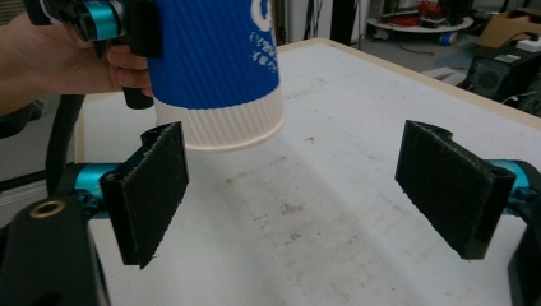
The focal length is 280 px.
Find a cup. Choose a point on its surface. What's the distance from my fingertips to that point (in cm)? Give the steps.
Where the fingertips would meet: pixel (292, 168), depth ≈ 11.2 cm
Cup: pixel (214, 74), depth ≈ 13.0 cm
Ahead = object depth − fingertip depth = 13.0 − 11.2 = 1.8 cm
Right of the fingertips ≈ -3.5 cm
Down from the fingertips ≈ -4.3 cm
Total distance = √(ahead² + right² + down²) = √(1.8² + (-3.5)² + (-4.3)²) = 5.8 cm
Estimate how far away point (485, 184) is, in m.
0.070
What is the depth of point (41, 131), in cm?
163.8
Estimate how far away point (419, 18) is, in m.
2.529
